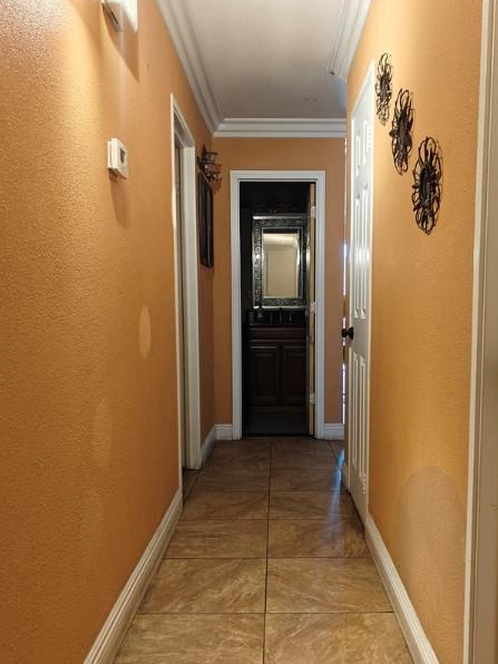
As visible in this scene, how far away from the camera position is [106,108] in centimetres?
178

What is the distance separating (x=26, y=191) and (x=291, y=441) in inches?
142

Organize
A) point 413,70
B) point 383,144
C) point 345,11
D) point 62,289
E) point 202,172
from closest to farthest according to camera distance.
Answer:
1. point 62,289
2. point 413,70
3. point 383,144
4. point 345,11
5. point 202,172

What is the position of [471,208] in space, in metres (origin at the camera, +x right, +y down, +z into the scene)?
(0.50, -0.28, 1.25)

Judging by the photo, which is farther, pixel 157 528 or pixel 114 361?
pixel 157 528

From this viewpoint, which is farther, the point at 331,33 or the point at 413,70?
the point at 331,33

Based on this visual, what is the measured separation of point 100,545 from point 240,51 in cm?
287

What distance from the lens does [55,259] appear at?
136 cm

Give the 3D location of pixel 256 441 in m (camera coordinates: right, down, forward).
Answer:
(0.07, 0.91, 4.57)

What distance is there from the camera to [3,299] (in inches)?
43.2

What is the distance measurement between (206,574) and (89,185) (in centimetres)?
160

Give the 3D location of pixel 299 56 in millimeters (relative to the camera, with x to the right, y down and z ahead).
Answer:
(302, -1631, 3373)

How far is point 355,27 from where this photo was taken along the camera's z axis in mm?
2905

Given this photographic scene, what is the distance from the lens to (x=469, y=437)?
4.01ft

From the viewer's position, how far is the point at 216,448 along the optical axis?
4377 millimetres

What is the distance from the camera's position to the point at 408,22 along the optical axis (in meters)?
1.86

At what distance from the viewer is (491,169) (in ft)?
3.71

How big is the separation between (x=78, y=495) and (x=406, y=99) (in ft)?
5.29

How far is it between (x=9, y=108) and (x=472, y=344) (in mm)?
1067

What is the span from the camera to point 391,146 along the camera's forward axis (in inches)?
83.0

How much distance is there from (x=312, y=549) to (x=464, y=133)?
189 cm

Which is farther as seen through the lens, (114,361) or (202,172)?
(202,172)

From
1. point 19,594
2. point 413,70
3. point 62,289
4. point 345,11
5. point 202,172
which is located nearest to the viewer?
point 19,594
